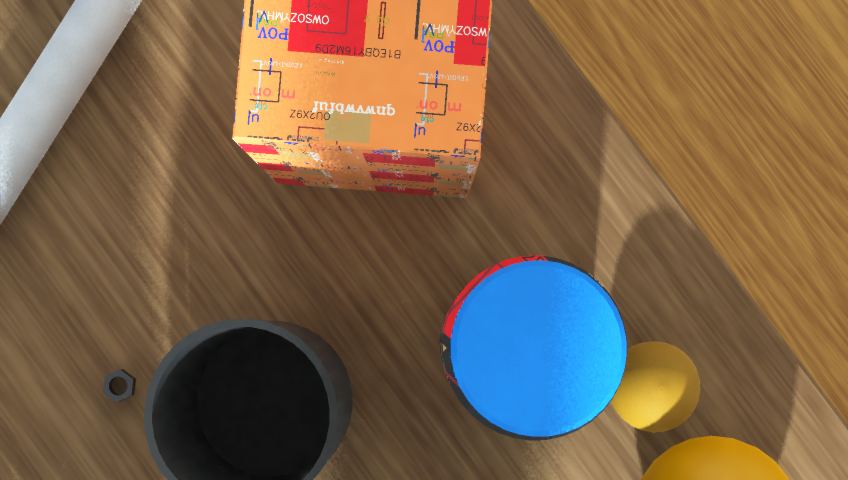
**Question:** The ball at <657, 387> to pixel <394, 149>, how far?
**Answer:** 18.2 centimetres

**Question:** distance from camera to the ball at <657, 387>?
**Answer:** 61.7 centimetres

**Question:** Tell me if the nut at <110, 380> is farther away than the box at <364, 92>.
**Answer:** Yep

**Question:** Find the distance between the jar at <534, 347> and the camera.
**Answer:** 51.2 centimetres

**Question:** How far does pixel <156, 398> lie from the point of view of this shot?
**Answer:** 55.0 centimetres

